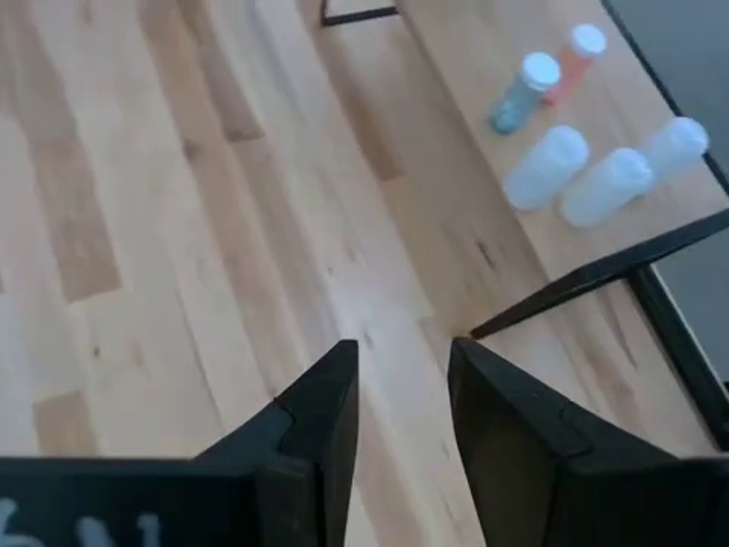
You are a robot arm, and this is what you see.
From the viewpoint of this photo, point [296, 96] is 54 cm away.
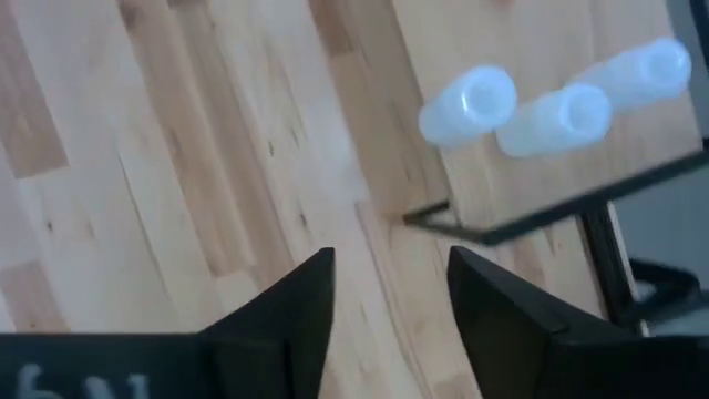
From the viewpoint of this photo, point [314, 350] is 8 cm away.
